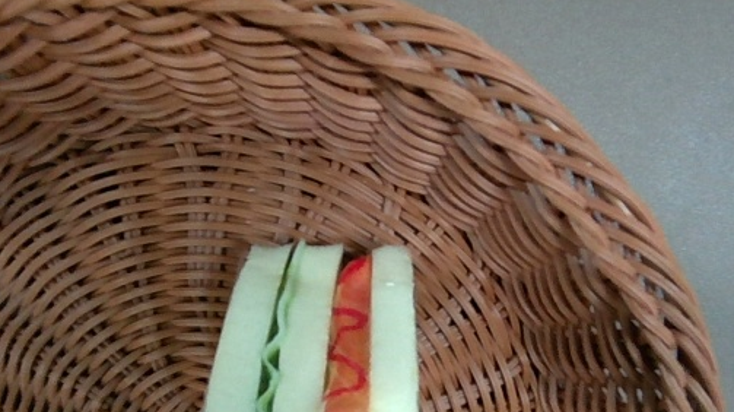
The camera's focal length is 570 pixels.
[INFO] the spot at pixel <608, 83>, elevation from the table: 0 in
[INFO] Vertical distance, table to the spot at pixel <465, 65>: 2 in
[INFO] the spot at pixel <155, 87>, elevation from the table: 1 in
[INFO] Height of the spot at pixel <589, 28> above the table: 0 in
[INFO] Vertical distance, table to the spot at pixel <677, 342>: 2 in
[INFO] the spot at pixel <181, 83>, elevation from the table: 1 in
